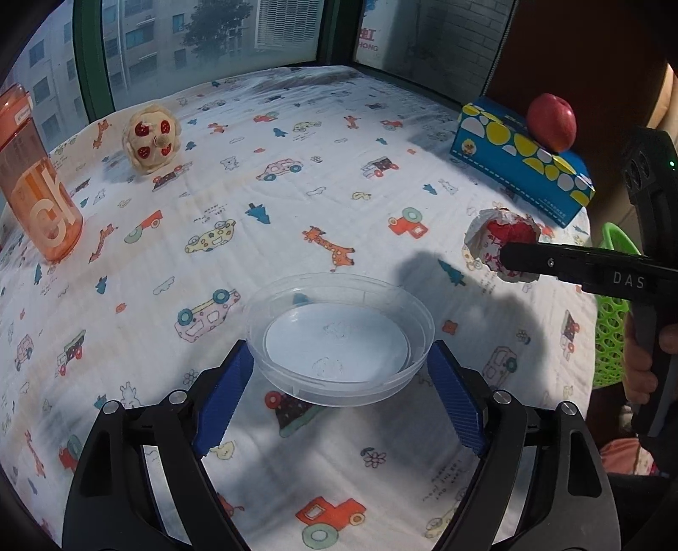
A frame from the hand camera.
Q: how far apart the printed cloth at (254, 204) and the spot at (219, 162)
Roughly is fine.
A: 10 cm
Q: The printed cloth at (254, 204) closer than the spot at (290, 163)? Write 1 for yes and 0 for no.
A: 1
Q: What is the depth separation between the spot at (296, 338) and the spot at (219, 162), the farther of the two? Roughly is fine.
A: 14 cm
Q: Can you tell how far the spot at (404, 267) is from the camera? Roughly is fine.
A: 21 cm
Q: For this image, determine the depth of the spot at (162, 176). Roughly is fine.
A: 24 cm
